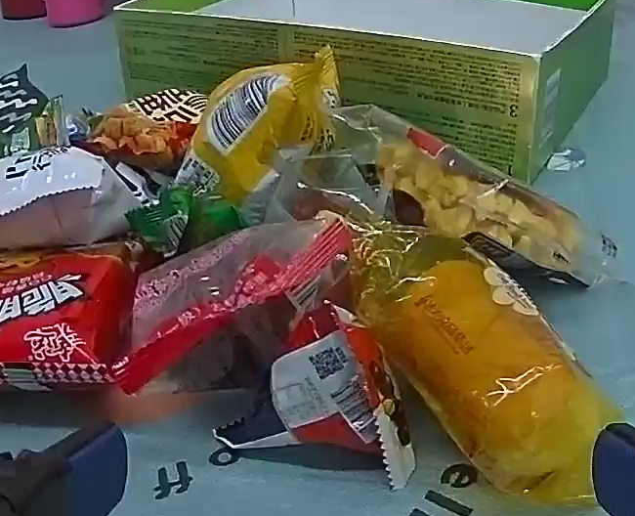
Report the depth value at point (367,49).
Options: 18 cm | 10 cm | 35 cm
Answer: 35 cm
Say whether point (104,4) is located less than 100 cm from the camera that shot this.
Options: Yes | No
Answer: Yes
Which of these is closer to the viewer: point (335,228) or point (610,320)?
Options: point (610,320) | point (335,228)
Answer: point (335,228)
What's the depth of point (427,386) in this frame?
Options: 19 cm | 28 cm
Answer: 19 cm
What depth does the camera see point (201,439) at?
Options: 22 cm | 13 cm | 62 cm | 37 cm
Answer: 22 cm
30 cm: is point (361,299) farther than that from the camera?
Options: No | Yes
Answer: No
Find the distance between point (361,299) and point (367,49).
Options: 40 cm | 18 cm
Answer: 18 cm
